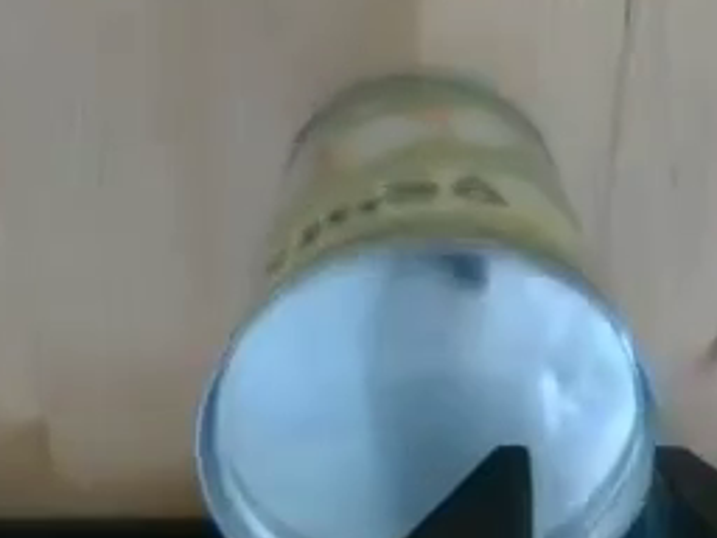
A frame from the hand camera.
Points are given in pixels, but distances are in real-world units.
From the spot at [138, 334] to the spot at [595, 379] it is 14.6 centimeters.
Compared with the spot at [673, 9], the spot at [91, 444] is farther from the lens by 5.5 centimeters.
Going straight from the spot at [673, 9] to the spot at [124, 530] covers 19.8 centimeters.
